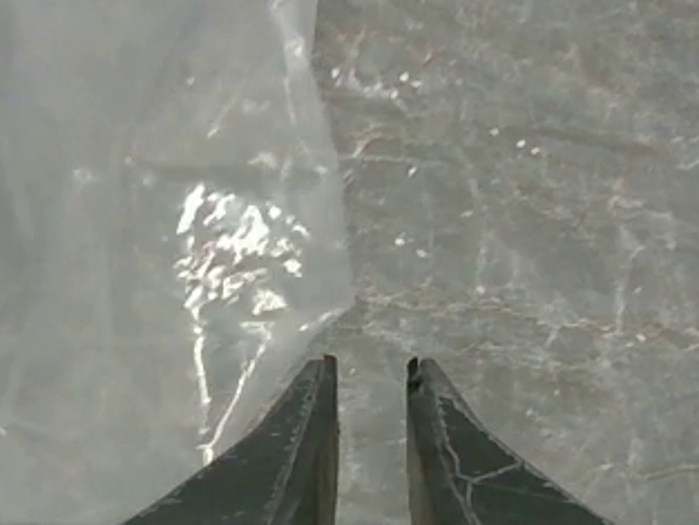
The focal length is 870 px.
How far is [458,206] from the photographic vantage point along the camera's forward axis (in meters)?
0.38

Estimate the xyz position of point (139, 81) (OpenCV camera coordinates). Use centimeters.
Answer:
(-8.3, -7.2, 34.9)

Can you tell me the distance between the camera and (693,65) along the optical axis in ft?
1.41

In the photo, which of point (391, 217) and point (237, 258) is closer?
point (237, 258)

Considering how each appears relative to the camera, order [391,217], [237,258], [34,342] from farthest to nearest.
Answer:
[391,217] > [237,258] > [34,342]

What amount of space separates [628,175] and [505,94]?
0.07 metres

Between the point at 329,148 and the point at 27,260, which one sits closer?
the point at 27,260

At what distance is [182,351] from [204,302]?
21 millimetres

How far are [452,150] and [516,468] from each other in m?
0.30

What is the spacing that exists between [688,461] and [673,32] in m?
0.21

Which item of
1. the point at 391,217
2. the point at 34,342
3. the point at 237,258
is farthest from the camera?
the point at 391,217

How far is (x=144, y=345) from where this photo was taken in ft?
1.07

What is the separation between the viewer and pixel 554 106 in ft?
1.32

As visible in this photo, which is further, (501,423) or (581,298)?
(581,298)

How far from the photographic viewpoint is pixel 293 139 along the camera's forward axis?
0.36 metres

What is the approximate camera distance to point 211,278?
33.9 centimetres

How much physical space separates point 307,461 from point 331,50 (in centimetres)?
29.8

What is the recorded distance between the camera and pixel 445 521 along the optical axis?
8.6cm

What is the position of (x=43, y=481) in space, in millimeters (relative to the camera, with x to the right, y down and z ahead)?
(-106, 76, 306)

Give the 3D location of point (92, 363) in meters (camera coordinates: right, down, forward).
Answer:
(-0.093, 0.037, 0.320)

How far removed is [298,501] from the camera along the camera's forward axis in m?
0.09

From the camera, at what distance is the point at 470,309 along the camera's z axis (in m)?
0.37

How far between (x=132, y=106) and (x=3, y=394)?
120 mm
